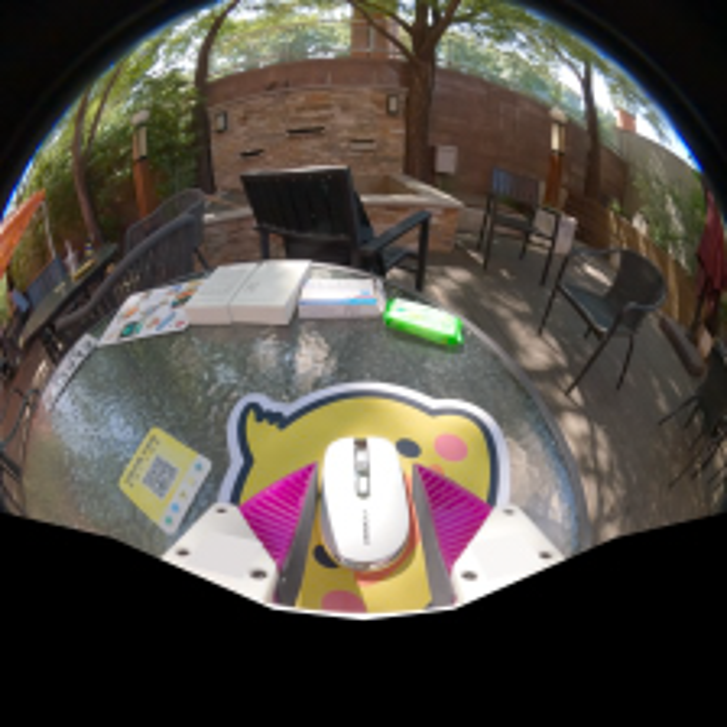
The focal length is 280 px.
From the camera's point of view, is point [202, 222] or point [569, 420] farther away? My answer is point [202, 222].
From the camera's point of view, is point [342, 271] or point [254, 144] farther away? My answer is point [254, 144].
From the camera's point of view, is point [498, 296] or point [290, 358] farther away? My answer is point [498, 296].
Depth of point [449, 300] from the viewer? Roughly 1.72 meters.
